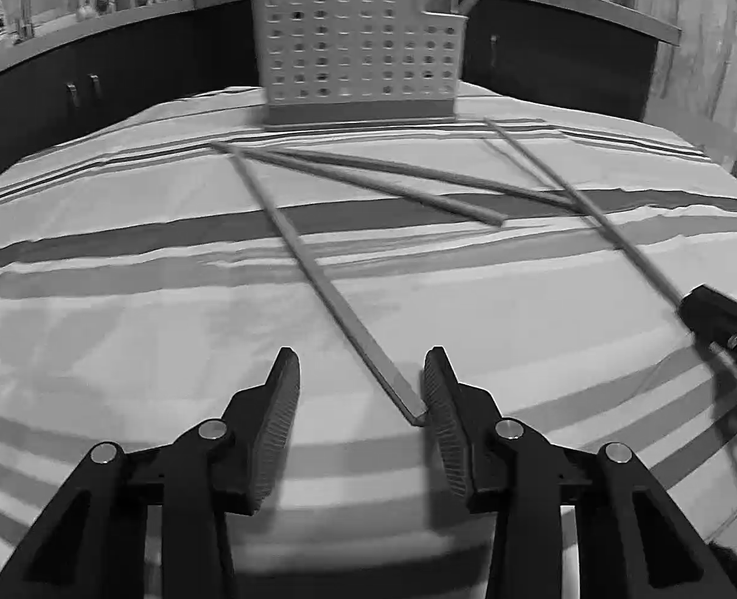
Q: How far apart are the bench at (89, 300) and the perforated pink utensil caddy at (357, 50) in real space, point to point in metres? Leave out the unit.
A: 0.268
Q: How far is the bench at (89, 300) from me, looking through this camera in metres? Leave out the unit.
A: 0.152
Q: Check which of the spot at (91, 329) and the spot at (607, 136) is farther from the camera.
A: spot at (607, 136)
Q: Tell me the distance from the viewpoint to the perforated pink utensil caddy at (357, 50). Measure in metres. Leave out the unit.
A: 0.260
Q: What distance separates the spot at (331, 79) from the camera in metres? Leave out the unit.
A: 0.276
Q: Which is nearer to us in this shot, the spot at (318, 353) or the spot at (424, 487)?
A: spot at (424, 487)
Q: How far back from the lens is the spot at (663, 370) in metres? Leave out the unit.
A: 0.125
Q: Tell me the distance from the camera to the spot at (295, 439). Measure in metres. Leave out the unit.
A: 0.113
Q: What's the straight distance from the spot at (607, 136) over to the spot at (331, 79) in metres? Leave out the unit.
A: 0.313
